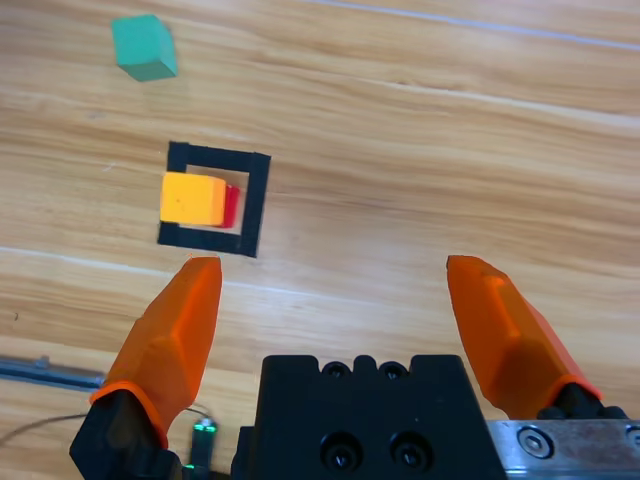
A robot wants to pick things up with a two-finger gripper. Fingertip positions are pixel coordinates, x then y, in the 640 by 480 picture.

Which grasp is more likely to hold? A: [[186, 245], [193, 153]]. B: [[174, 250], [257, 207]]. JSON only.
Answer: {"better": "A", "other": "slips"}

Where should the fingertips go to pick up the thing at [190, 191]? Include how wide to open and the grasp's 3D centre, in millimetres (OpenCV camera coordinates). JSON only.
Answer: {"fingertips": [[187, 242], [212, 159]], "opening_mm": 75, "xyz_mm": [-104, -41, 340]}

